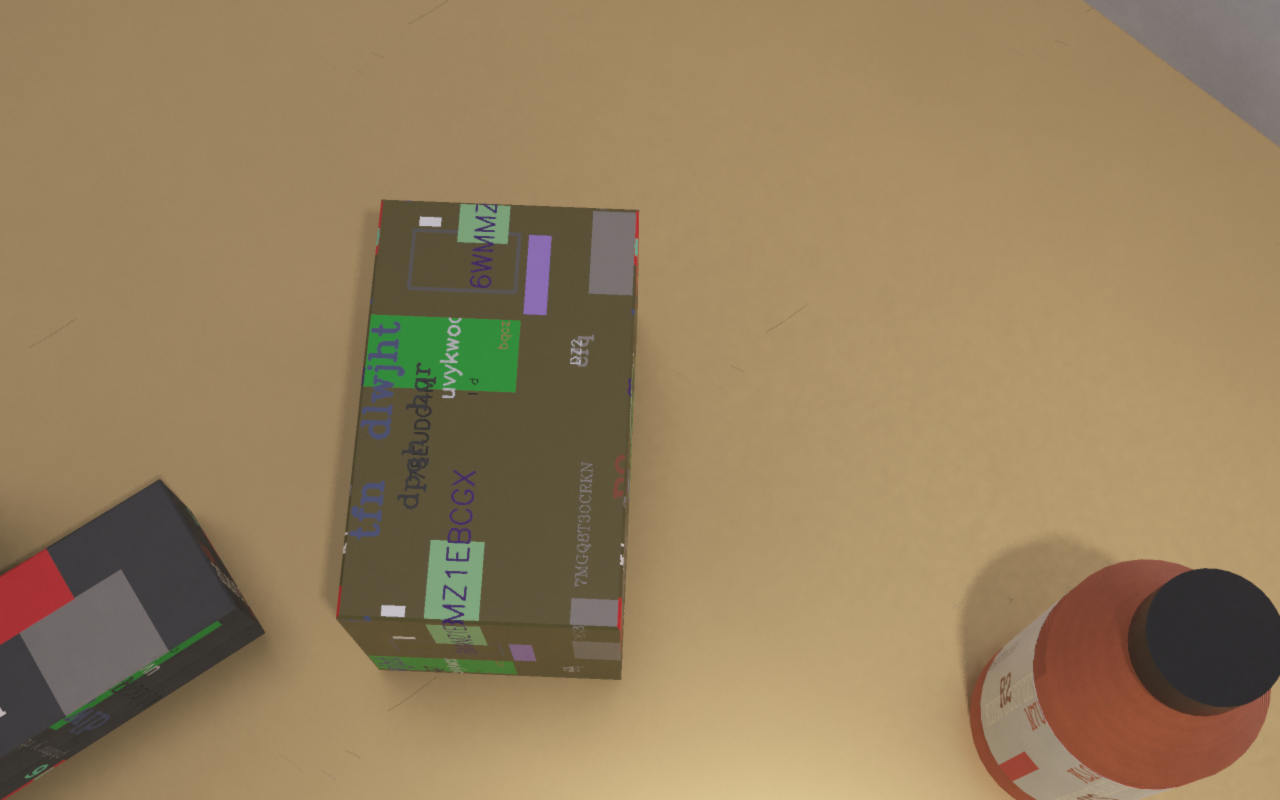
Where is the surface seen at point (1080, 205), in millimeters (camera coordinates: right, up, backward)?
(144, 63, -508)

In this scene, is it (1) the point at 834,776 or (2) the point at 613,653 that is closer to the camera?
(2) the point at 613,653

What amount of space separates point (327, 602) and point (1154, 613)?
24.0 cm

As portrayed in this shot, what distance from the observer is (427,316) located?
1.356 ft

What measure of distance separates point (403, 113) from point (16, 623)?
204 mm

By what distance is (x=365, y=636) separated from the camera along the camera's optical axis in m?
0.407

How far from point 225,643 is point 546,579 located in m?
0.112

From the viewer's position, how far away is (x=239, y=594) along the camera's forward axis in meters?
0.453

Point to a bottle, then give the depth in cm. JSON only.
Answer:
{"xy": [1129, 685], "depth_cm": 34.7}

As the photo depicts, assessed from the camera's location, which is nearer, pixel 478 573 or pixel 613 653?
pixel 478 573

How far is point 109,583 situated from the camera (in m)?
0.426

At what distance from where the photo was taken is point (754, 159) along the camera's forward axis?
0.513m

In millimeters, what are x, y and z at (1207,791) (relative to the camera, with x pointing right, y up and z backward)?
(162, -112, -445)

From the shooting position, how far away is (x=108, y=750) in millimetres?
446

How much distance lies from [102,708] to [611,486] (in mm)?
156

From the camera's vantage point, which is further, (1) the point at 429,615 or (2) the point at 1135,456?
(2) the point at 1135,456

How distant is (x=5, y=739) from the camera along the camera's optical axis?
1.351 feet

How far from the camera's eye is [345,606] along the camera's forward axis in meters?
0.387
